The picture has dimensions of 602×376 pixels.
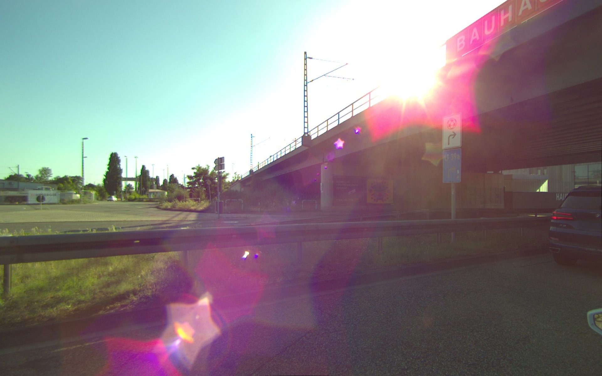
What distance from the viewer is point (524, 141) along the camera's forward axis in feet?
68.8

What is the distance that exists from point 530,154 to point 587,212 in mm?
30328

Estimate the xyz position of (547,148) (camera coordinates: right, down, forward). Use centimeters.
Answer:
(1957, -320, 2469)

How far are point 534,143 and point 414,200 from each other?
14.3 m

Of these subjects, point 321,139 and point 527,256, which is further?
point 321,139

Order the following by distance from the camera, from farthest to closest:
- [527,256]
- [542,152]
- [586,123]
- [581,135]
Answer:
[542,152], [581,135], [586,123], [527,256]

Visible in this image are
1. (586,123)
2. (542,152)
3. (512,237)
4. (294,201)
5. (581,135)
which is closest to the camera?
(512,237)

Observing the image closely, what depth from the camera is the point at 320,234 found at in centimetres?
554

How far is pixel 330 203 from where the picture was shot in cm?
3064

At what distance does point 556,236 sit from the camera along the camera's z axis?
21.1ft

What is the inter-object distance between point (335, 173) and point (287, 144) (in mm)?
10476

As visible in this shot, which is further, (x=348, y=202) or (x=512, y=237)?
(x=348, y=202)

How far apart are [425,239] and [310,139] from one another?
22.6 m

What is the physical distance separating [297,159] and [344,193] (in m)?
12.3

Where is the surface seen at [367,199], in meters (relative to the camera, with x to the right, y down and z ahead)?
(6.76, 0.91, 32.49)

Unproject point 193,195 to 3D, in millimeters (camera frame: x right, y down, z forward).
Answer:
(-12111, 589, 34081)

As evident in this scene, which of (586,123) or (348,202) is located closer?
(586,123)

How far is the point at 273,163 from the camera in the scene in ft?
169

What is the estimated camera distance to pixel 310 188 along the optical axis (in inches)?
3013

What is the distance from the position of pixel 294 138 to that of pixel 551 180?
65.8 metres

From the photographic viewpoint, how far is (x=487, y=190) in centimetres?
4088

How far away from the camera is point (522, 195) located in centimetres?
4500

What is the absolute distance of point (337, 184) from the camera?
30864 mm
